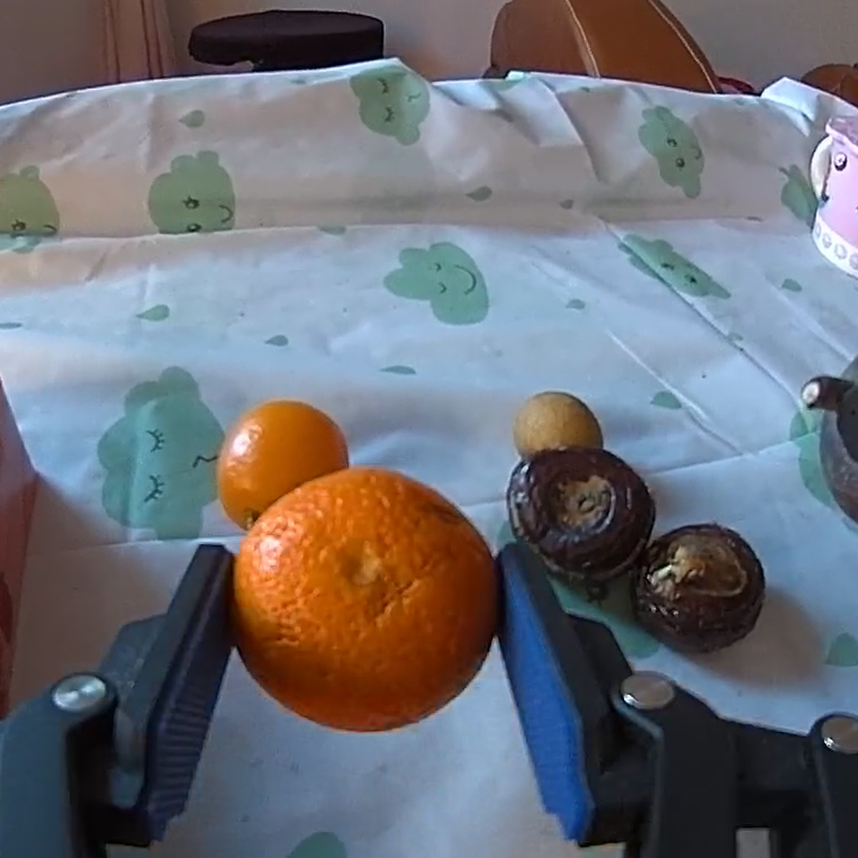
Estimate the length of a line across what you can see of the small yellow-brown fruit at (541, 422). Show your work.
True size ≈ 2.5 cm
Endpoints: (512, 426), (595, 417)
Size in the image = sqrt((595 - 512)^2 + (426 - 417)^2) = 83 px
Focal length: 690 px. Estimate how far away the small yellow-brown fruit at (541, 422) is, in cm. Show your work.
Distance from the camera = focal length * true size / size in the image = 690 * 2.5 / 83 = 20.8 cm
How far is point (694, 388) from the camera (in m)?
0.243
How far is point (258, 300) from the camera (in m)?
0.283
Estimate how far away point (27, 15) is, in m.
1.532
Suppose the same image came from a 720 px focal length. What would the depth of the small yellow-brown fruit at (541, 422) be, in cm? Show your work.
Distance from the camera = focal length * true size / size in the image = 720 * 2.5 / 83 = 21.7 cm
